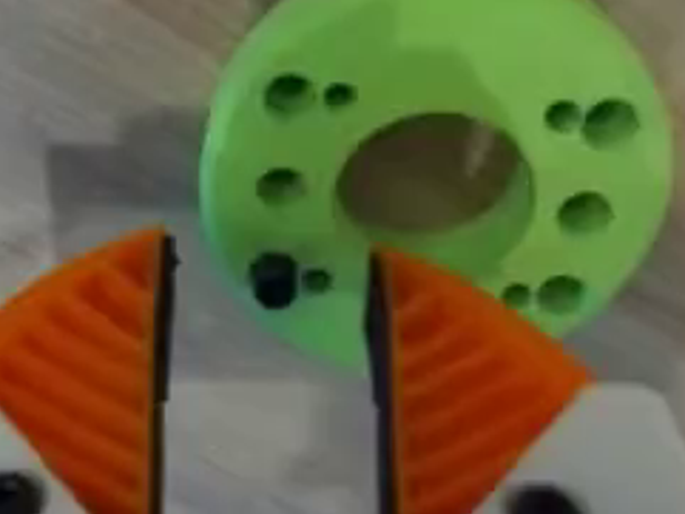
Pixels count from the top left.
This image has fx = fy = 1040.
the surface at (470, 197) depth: 221 millimetres
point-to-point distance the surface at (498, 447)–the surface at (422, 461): 13 millimetres
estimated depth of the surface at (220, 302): 235 millimetres
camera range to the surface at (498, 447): 164 millimetres
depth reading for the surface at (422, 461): 160 millimetres
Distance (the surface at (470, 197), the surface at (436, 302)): 43 millimetres
